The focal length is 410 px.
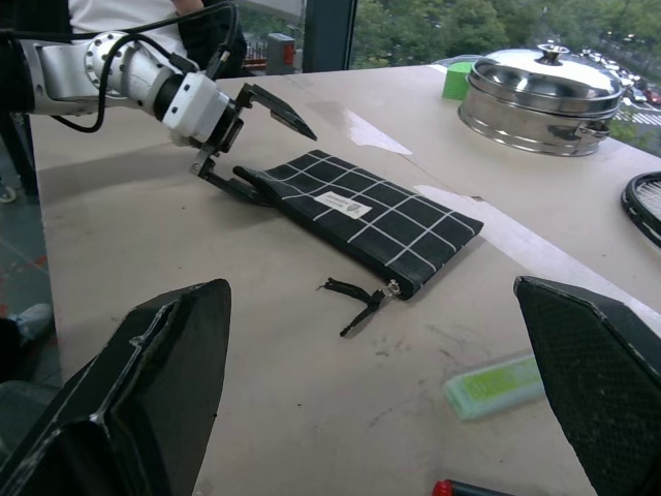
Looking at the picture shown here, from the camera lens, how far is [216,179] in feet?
1.221

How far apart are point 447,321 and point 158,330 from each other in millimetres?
247

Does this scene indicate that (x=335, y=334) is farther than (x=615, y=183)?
No

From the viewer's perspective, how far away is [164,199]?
376 mm

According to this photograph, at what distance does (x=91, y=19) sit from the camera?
899mm

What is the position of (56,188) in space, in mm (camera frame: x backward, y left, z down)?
(-379, 254, -56)

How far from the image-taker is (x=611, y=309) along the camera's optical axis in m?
0.070

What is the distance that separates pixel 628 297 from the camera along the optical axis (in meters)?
0.337

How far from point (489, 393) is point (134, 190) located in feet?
1.123

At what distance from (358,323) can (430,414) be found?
76 millimetres

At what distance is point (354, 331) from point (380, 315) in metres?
0.025

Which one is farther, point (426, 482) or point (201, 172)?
point (201, 172)

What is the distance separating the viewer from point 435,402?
0.236 m

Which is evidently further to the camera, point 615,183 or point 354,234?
point 615,183

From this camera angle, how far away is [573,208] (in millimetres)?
445

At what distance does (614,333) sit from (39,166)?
0.489 m

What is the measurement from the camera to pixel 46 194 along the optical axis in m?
0.371

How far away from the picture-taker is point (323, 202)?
0.381m

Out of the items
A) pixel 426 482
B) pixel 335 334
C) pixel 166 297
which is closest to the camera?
pixel 166 297

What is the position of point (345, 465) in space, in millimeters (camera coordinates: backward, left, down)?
(-205, -10, 110)

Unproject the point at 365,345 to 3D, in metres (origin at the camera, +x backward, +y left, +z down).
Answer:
(-0.265, -0.025, 0.063)

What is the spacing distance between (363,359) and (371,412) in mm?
37

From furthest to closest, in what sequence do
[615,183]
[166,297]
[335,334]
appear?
[615,183], [335,334], [166,297]
